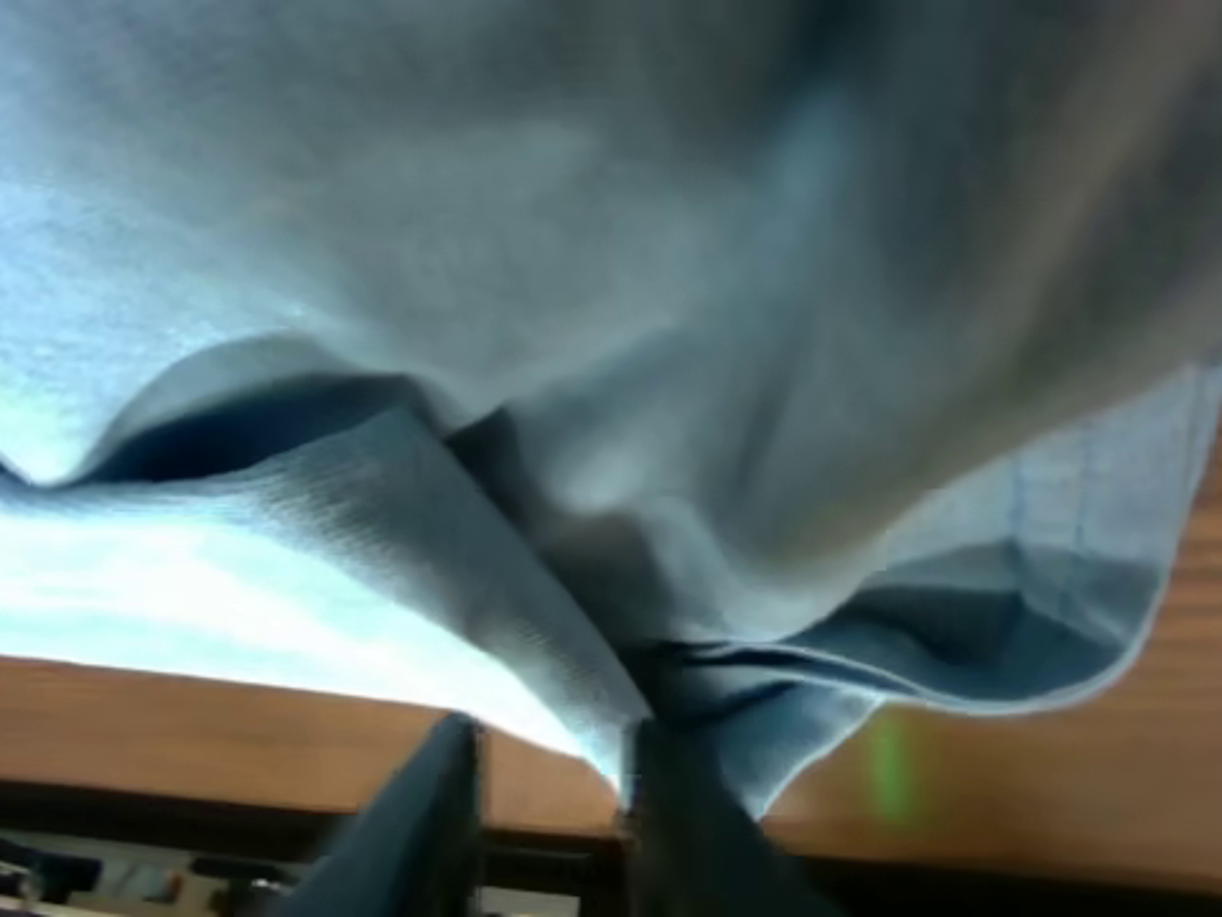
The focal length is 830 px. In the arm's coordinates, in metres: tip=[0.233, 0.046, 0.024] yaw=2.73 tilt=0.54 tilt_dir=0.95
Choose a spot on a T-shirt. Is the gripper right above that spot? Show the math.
T-shirt: pixel (507, 304)
Going straight down, the gripper lands at: (576, 564)
Error right in the image ~ -0.008 m
Error up in the image ~ 0.041 m
Image right, in the arm's axes = (cos(yaw), sin(yaw)) = (cos(2.73), sin(2.73)) = (-0.916, 0.400)
Image up, in the arm's axes = (-sin(yaw), cos(yaw)) = (-0.400, -0.916)
Move = error right * image right + error up * image up = -0.008 * (-0.916, 0.400) + 0.041 * (-0.400, -0.916) = (-0.009, -0.041) m
Target = tip + move = (0.233, 0.046) + (-0.009, -0.041) = (0.224, 0.005) m
Length of the move = sqrt((-0.009)**2 + (-0.041)**2) = 0.042 m
Lined up (within 0.02 m)? 0.042 >= 0.02, so no
